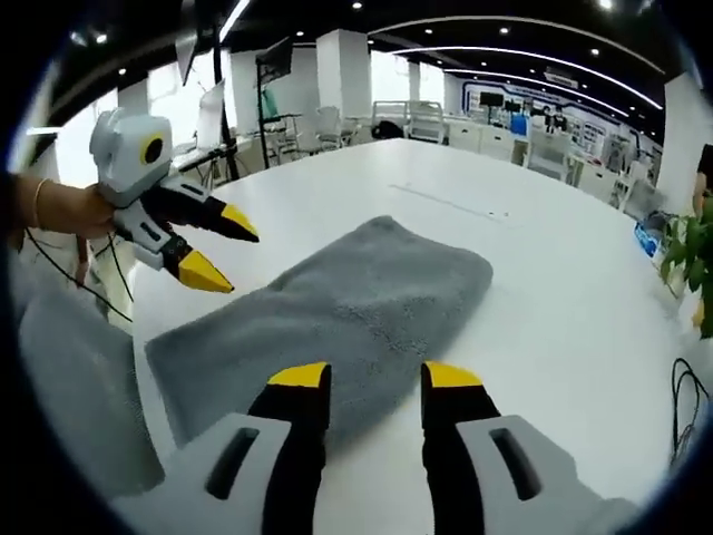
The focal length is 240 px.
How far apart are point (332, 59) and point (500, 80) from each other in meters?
4.735

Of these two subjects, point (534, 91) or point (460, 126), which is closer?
point (460, 126)

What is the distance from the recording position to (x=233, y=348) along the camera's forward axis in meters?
0.181

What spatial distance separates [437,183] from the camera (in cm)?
53.2

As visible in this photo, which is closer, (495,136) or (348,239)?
(348,239)

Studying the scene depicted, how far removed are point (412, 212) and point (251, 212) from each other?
32.2 cm

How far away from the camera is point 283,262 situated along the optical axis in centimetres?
30.3

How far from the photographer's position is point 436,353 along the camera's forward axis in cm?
19.0

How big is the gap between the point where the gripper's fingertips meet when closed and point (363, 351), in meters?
0.068

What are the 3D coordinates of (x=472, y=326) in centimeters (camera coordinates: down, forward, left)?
(6.4, 21.3, -10.3)

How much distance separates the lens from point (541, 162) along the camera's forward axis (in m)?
1.832

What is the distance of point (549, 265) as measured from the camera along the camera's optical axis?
0.278 metres

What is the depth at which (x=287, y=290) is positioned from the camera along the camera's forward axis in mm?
252

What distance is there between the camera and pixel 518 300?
23.3 centimetres

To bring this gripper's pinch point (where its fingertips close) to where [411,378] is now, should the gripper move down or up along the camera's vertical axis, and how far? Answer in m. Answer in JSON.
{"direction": "down", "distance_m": 0.040}

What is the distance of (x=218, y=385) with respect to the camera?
150 mm

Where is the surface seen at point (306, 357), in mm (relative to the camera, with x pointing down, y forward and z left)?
(81, 184, 52)

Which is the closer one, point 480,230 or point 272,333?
point 272,333

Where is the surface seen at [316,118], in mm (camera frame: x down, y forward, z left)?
(-2185, 3112, 794)

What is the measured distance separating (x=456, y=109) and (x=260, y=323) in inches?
292.68

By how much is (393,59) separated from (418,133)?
12.151ft

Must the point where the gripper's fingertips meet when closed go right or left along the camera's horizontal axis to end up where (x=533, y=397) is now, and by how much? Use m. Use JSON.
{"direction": "right", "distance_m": 0.131}

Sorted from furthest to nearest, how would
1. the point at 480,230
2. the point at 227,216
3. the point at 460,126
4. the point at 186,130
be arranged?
the point at 186,130
the point at 460,126
the point at 480,230
the point at 227,216

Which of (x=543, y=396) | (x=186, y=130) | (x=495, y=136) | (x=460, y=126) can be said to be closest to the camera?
(x=543, y=396)

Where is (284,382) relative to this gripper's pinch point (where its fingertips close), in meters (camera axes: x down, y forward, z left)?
(-0.006, -0.045, 0.045)

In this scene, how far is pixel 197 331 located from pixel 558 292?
1.408ft

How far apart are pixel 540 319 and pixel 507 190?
0.433 meters
